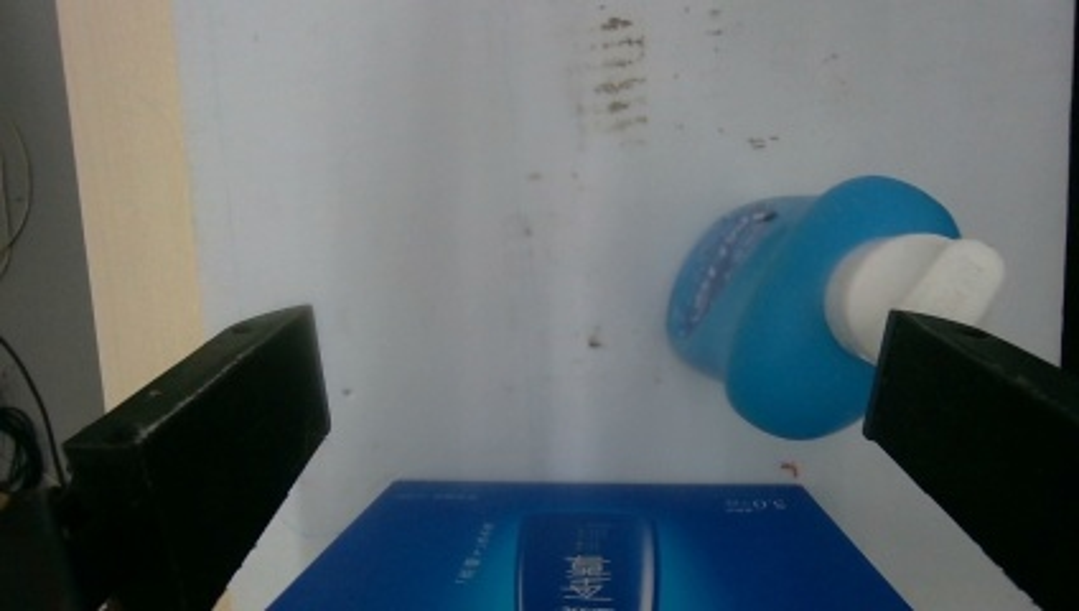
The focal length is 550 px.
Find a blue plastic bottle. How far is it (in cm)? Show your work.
Position in the image: (746, 324)
Opposite edges: (735, 409), (858, 180)
Span in the image = √((858 − 735)² + (409 − 180)²) = 260 px
Actual span ≈ 7.7 cm
Depth = focal length × actual span / span in the image = 550 × 7.7 / 260 = 16.3 cm
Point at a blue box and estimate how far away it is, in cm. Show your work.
Position in the image: (454, 546)
Opposite edges: (332, 546), (853, 546)
Span in the image = 853 − 332 = 521 px
Actual span ≈ 24.3 cm
Depth = focal length × actual span / span in the image = 550 × 24.3 / 521 = 25.7 cm
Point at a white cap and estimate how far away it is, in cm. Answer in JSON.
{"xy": [919, 273], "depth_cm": 12.1}
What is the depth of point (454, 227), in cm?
32.4
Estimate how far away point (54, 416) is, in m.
0.36
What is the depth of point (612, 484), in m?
0.33
